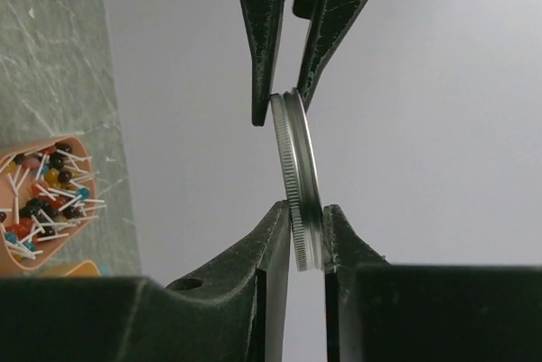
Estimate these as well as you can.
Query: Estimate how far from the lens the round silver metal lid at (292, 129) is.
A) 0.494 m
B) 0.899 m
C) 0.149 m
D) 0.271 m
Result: C
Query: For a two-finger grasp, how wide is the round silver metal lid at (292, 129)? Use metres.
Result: 0.012 m
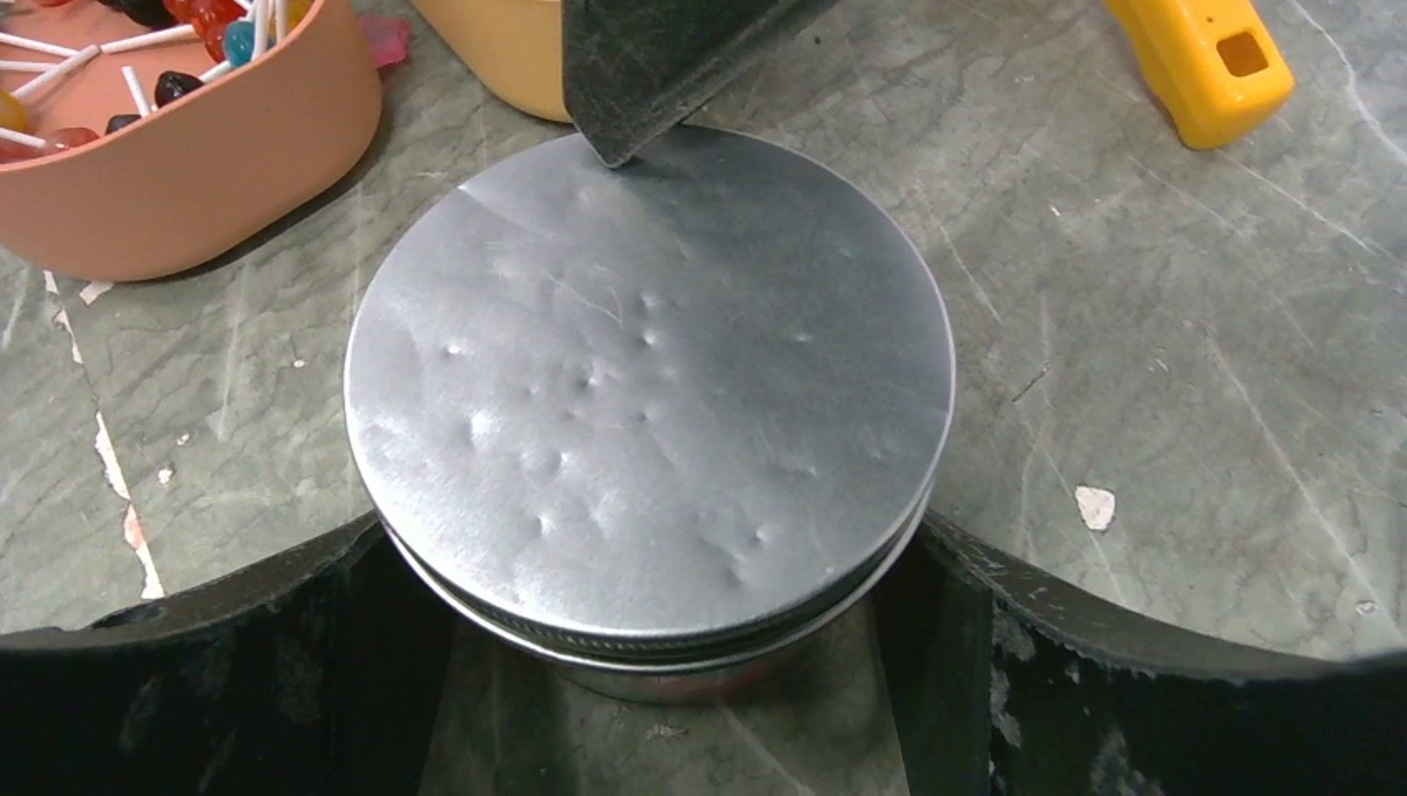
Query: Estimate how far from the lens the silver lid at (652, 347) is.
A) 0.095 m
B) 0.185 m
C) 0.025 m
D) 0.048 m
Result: A
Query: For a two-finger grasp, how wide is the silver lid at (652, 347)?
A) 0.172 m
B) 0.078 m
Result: B
